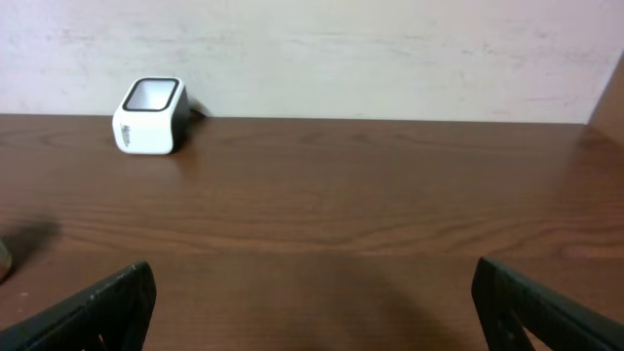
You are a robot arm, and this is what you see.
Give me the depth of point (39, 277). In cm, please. 29.3
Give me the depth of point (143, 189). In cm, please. 41.1
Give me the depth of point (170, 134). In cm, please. 46.4
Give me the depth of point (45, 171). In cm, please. 44.6
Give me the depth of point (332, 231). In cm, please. 34.7
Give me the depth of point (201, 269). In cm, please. 30.2
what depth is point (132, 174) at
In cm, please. 44.2
